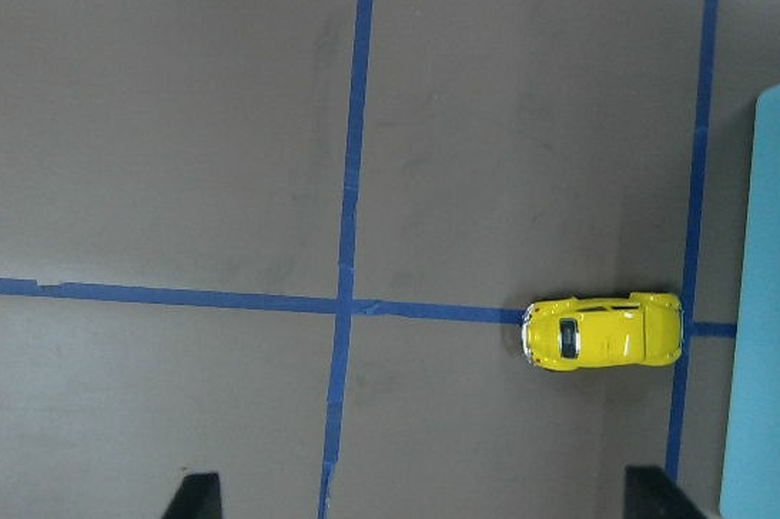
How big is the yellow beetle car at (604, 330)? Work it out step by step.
Physical size ≈ 10.5 cm
Endpoints: (522, 335), (682, 327)
Size in the image = √((682 − 522)² + (335 − 327)²) = 160 px
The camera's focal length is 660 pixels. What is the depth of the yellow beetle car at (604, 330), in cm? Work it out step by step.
Distance from the camera = focal length × physical size / size in the image = 660 × 10.5 / 160 = 43.3 cm
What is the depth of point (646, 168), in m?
0.453
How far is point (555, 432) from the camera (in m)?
0.454
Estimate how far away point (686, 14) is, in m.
0.451
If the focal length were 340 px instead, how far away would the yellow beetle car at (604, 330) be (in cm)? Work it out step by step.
Distance from the camera = focal length × physical size / size in the image = 340 × 10.5 / 160 = 22.3 cm
